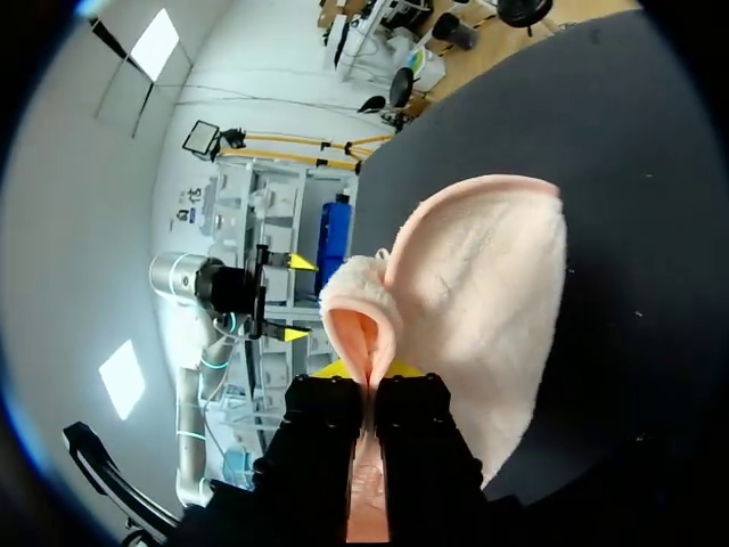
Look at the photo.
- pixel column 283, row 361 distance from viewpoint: 1.91m
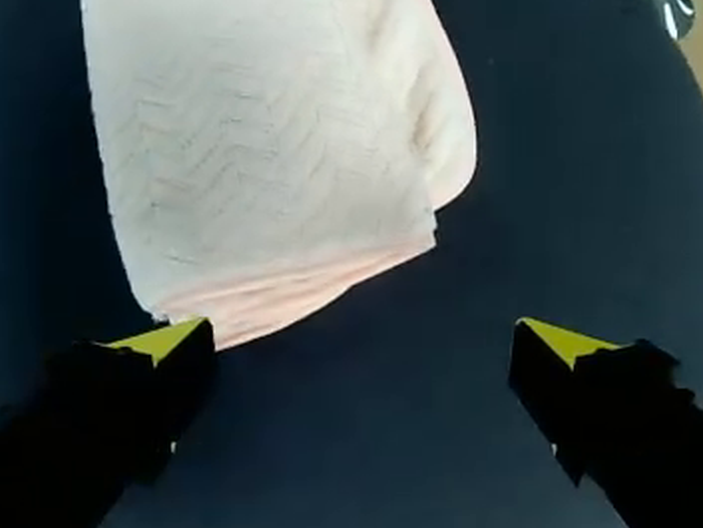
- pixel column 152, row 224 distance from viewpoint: 0.21m
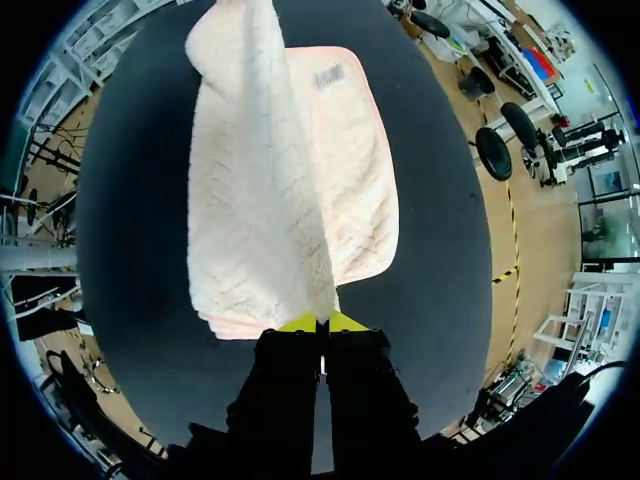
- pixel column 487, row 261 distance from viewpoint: 0.25m
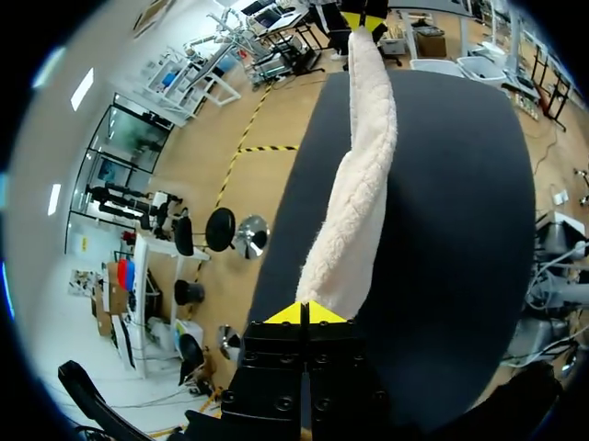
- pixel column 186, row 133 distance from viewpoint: 2.73m
